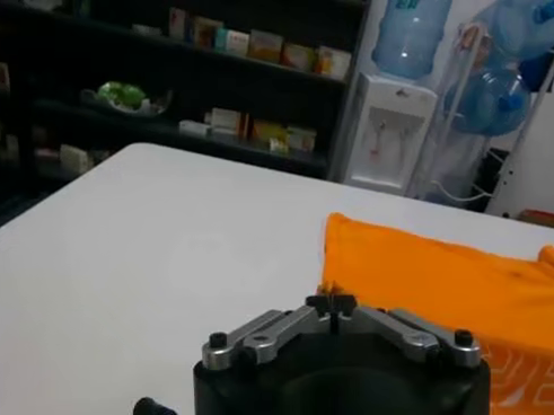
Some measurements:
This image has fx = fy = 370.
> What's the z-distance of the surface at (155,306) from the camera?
About 12.6 in.
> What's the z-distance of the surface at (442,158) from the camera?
About 75.2 in.
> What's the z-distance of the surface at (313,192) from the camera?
About 22.9 in.
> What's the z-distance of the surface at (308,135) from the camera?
About 71.3 in.
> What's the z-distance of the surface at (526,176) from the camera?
About 74.9 in.
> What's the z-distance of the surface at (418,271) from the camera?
About 16.7 in.
